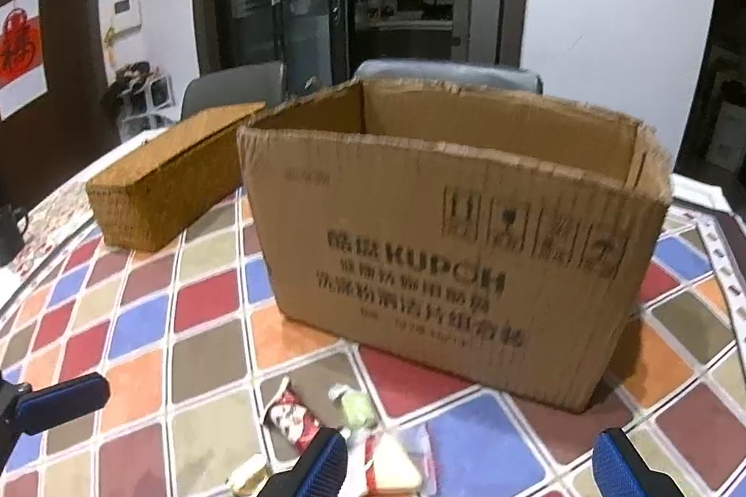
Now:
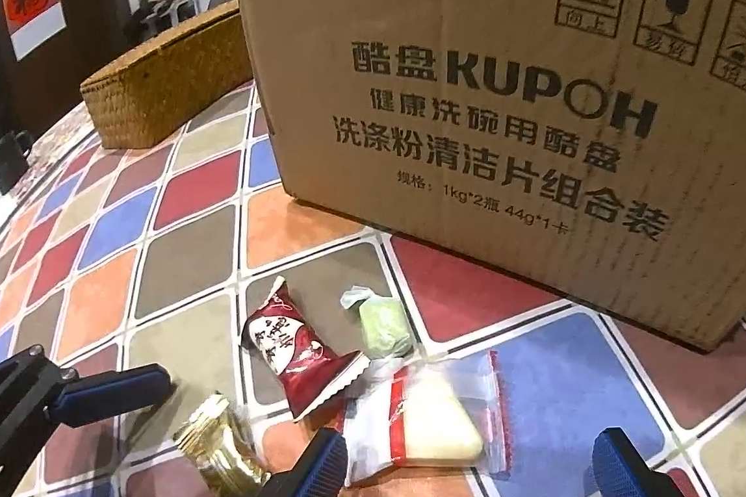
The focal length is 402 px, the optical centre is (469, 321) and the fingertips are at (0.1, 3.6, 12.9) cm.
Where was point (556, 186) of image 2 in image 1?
[457, 320]
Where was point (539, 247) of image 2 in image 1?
[453, 354]
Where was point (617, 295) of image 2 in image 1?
[507, 381]
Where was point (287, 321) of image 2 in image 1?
[297, 407]
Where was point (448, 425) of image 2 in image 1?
[401, 467]
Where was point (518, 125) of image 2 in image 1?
[430, 286]
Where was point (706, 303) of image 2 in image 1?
[565, 383]
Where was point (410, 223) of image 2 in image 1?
[371, 339]
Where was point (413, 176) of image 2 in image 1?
[370, 311]
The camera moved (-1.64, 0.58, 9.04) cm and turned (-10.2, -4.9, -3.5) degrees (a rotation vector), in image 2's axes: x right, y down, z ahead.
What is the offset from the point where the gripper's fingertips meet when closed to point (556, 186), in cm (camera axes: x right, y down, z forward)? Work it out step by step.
Match in image 1: (457, 320)
Lens distortion: too large to triangulate
Estimated depth: about 12.7 cm
Right of the camera: about 2.9 cm
Down from the camera: about -4.5 cm
From the fingertips = (right, down, depth) - fingertips = (2.9, -4.5, 12.7) - (0.1, 3.6, 12.9) = (2.8, -8.1, -0.2) cm
Between the fingers? no
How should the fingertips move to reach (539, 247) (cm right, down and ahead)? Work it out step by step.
Match in image 1: (453, 354)
Lens distortion: small
Corrected for the turn = (453, 354) rotated by (10.2, 4.9, 3.5) degrees = (488, 282)
Shift in x = 488 - 539 = -51 px
Pixels from centre = 488 - 469 = 19 px
Depth = (focal length * move right - pixels from centre * move ahead) / shift = (402 * (-1.64) - 19 * 9.04) / (-51) = (-659.28 - 171.76) / (-51) = -831.04 / (-51) = 16.3 cm
Right of the camera = (x - centre x) * depth / focal length = (539 - 469) * 16.3 / 402 = 2.8 cm
Down from the camera = (y - centre y) * depth / focal length = (247 - 321) * 16.3 / 402 = -3.0 cm
From the fingertips = (right, down, depth) - fingertips = (2.8, -3.0, 16.3) - (0.1, 3.6, 12.9) = (2.7, -6.6, 3.4) cm
Between the fingers? no
